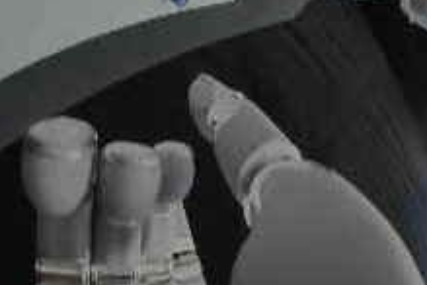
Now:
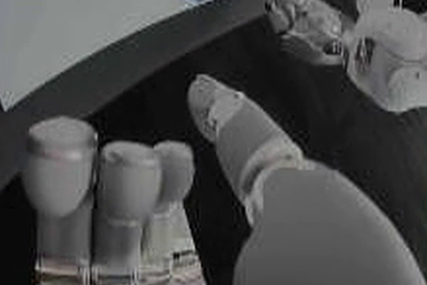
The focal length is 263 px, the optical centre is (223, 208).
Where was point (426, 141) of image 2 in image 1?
[408, 172]
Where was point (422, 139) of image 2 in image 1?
[405, 169]
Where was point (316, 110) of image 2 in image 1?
[300, 131]
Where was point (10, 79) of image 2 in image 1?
out of view
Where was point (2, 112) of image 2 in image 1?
out of view
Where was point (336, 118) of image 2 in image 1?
[319, 141]
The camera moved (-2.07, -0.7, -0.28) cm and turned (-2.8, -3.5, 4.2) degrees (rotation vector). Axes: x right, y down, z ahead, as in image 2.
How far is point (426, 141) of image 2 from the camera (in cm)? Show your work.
In image 1: (408, 172)
Lens distortion: too large to triangulate
Depth by eye ≈ 159.7 cm
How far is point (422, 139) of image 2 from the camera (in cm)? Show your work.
In image 1: (405, 169)
Lens distortion: too large to triangulate
Depth by eye ≈ 155.6 cm
